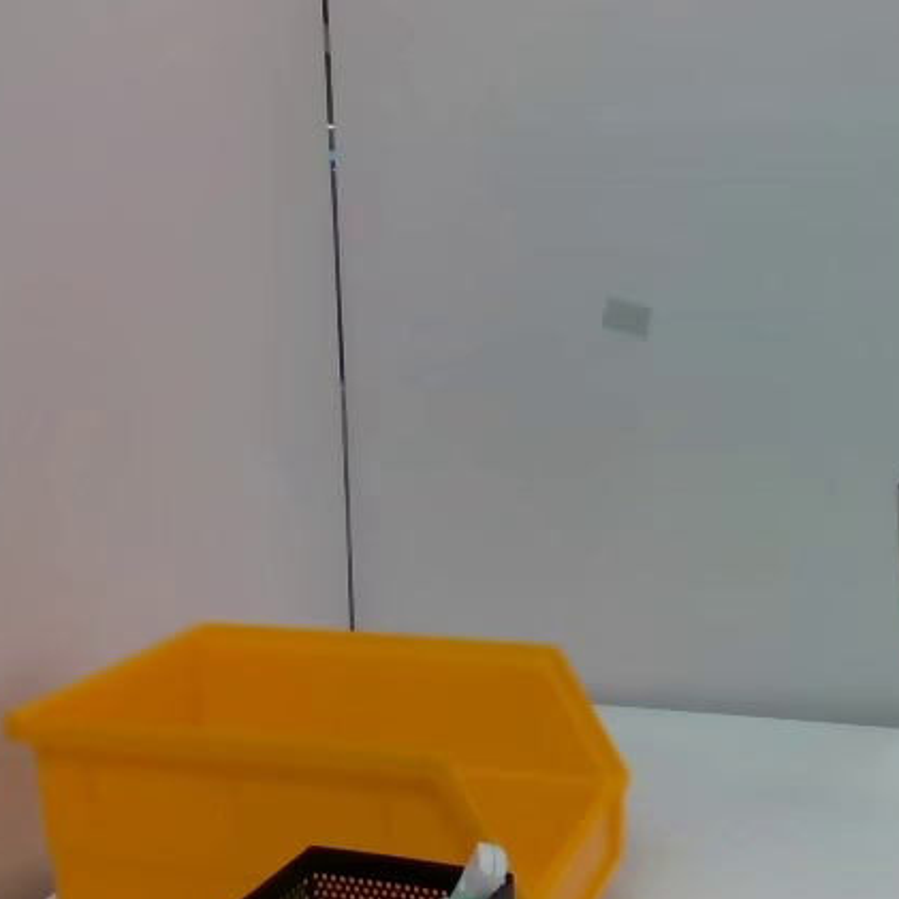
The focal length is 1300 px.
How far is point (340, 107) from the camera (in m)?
0.84
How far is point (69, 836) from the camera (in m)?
0.52
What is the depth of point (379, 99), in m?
0.84
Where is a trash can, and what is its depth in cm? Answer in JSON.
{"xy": [312, 782], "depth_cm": 48.1}
